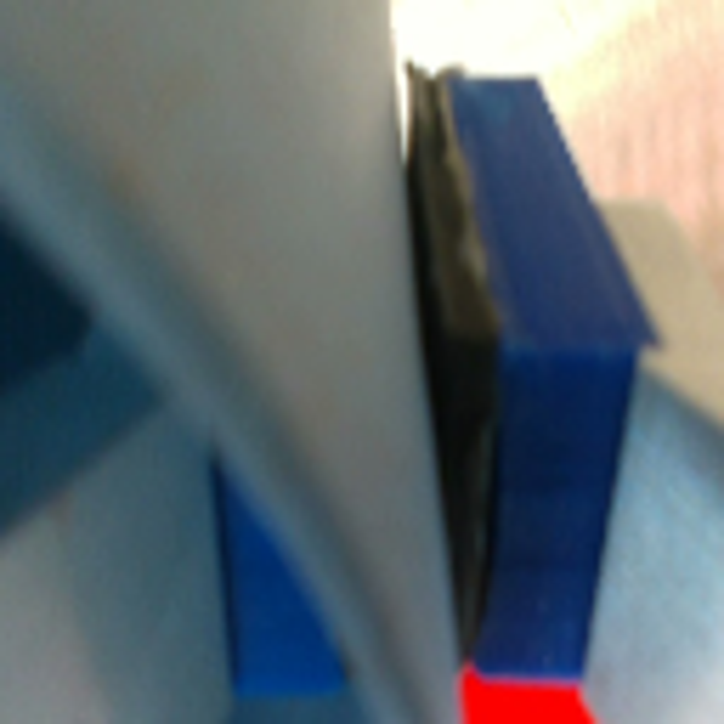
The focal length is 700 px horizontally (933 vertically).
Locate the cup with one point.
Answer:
(551, 342)

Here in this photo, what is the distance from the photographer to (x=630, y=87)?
0.561 feet

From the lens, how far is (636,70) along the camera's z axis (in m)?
0.169
